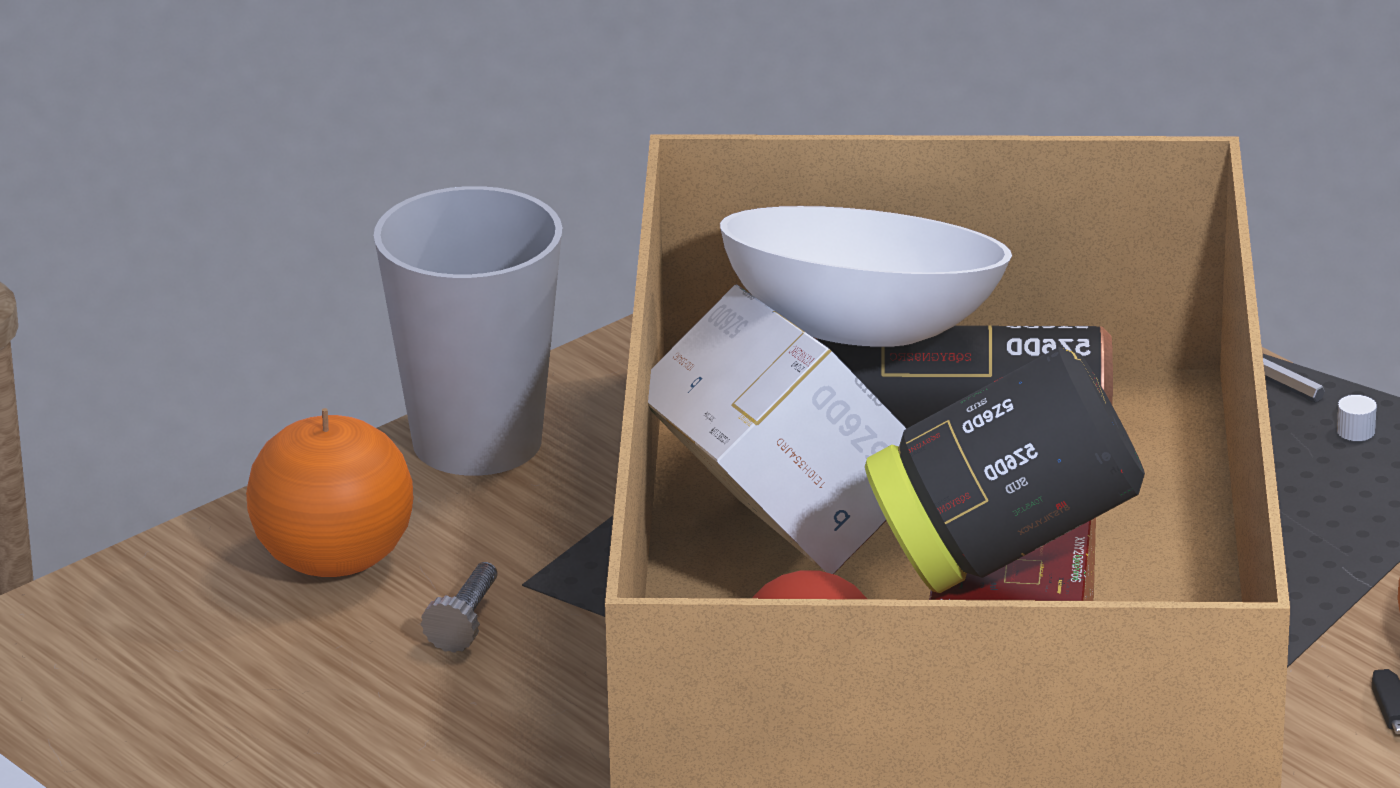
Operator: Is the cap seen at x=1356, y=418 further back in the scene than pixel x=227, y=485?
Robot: no
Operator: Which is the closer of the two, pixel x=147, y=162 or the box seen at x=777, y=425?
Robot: box seen at x=777, y=425
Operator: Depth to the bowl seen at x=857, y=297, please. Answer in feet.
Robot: 7.2
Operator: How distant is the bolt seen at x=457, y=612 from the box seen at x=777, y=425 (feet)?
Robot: 0.5
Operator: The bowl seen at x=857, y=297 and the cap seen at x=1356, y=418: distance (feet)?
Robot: 0.8
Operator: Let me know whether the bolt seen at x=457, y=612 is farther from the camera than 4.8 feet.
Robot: yes
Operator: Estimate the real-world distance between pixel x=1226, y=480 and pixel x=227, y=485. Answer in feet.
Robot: 6.2
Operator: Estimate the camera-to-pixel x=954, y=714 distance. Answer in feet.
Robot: 6.6
